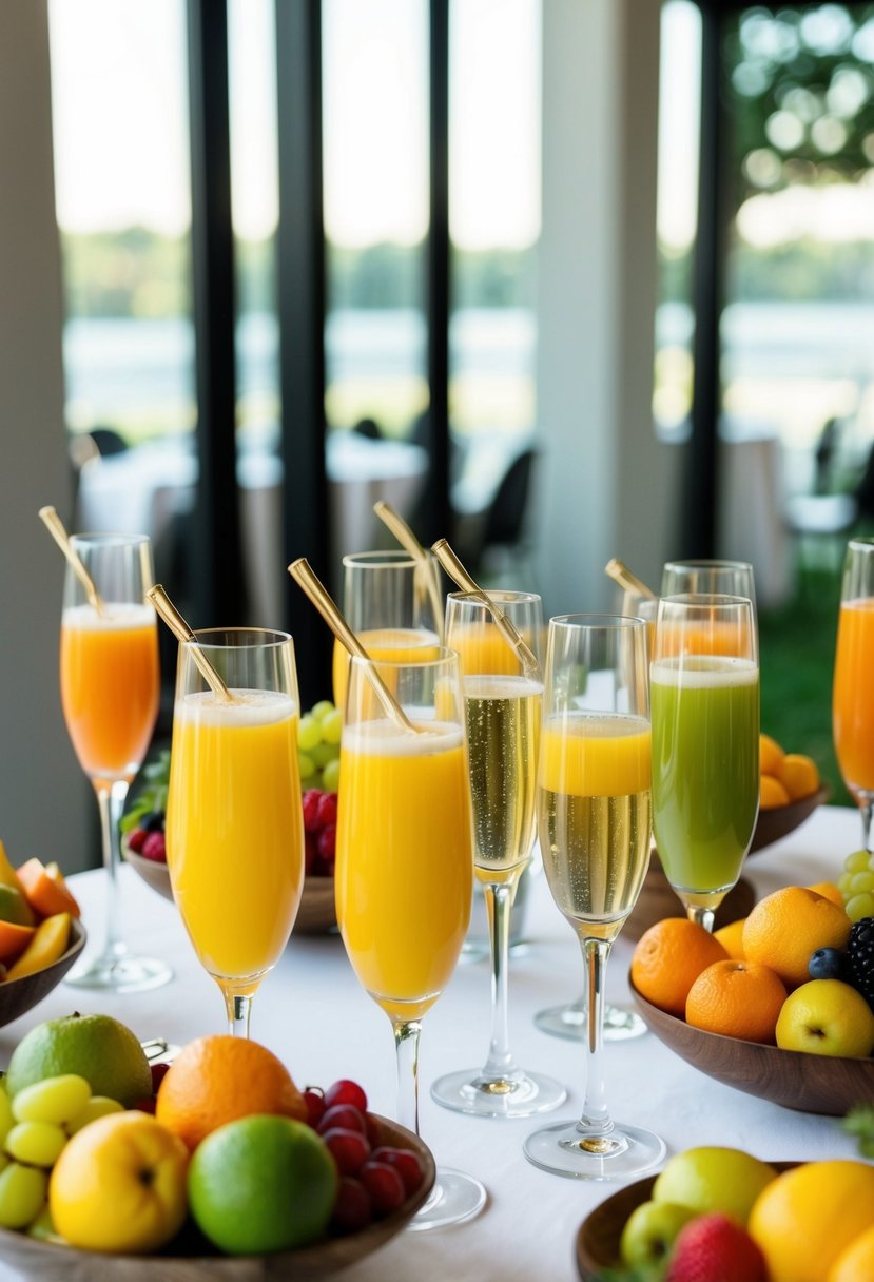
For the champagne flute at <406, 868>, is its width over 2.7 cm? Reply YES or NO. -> YES
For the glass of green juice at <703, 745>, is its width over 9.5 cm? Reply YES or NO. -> NO
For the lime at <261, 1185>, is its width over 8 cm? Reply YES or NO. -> NO
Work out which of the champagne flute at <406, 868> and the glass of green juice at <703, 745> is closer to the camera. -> champagne flute
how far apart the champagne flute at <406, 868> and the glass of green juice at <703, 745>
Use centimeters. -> 22
